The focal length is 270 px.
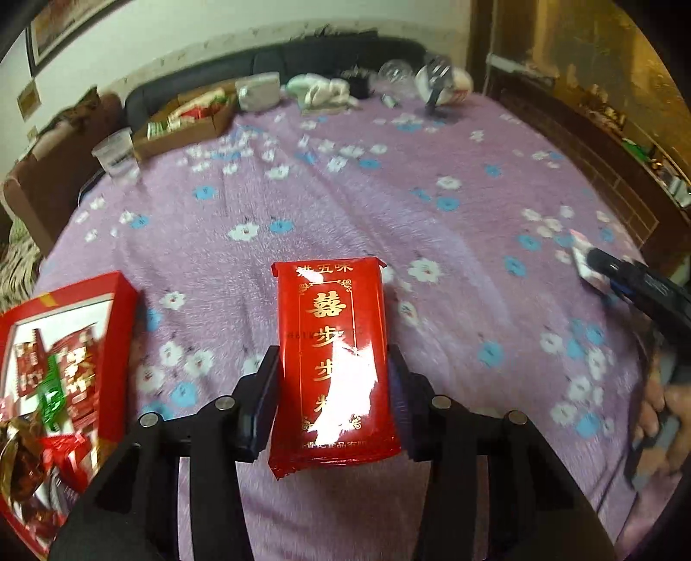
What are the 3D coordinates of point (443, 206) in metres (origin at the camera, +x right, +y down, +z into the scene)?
(0.105, -0.073, 0.230)

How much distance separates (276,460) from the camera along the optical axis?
0.09m

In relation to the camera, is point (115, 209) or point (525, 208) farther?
point (115, 209)

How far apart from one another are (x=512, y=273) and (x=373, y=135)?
254mm

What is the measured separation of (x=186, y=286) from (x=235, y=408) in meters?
0.14

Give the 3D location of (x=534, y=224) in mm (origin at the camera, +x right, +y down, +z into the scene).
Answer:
(212, -62, 217)

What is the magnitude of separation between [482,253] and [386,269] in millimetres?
87

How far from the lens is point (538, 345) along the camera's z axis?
146mm

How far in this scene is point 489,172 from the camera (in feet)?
0.89

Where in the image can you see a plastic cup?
[115,153]

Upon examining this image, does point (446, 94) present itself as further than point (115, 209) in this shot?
Yes

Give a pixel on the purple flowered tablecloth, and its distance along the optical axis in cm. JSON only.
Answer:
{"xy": [389, 194], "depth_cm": 23.7}

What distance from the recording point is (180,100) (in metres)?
0.48

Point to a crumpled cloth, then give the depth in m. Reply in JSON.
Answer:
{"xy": [322, 91], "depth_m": 0.368}

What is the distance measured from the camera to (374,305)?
116 mm

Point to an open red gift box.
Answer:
[65, 376]

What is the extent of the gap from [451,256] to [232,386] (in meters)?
0.18

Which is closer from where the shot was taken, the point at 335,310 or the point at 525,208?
the point at 335,310

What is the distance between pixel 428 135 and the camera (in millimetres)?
326

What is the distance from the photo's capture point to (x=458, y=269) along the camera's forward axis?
0.612 feet

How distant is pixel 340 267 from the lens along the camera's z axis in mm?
125

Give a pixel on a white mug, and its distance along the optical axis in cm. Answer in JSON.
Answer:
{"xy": [259, 91], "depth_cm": 37.1}
